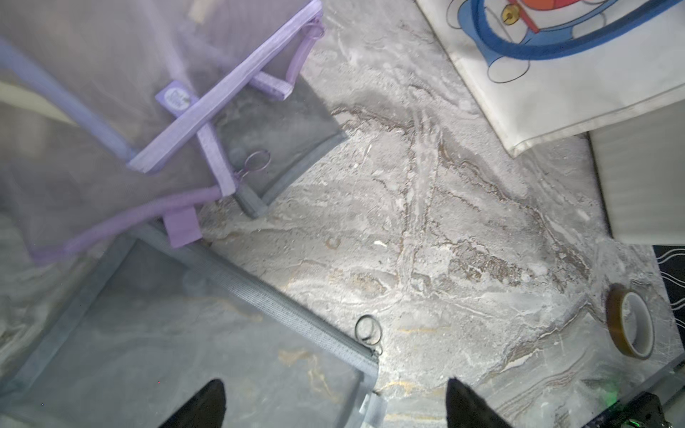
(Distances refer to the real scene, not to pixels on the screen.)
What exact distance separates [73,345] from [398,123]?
0.981 feet

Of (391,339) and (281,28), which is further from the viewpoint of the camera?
(391,339)

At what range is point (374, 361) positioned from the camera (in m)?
0.221

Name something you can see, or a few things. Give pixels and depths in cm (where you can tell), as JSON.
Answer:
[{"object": "grey mesh pouch", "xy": [186, 334]}, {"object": "canvas bag", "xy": [556, 93], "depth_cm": 25.8}, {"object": "tape roll", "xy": [630, 325]}]

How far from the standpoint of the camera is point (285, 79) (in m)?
0.200

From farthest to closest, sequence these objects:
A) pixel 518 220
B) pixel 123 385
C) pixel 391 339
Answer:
1. pixel 518 220
2. pixel 391 339
3. pixel 123 385

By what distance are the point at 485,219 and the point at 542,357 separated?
0.172 m

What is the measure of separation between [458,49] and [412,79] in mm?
77

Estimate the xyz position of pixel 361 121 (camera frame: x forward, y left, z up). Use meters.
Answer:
(0.231, -0.023, 0.074)

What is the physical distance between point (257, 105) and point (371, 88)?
0.112m

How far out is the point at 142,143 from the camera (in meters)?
0.164

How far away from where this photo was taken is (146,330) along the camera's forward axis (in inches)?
6.57

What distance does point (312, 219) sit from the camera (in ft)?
0.688

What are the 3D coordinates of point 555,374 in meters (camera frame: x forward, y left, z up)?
(0.293, -0.268, -0.197)

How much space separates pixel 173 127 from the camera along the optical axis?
16.0 cm

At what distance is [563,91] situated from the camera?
25.4 cm

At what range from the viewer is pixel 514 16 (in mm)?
236

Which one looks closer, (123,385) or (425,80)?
(123,385)
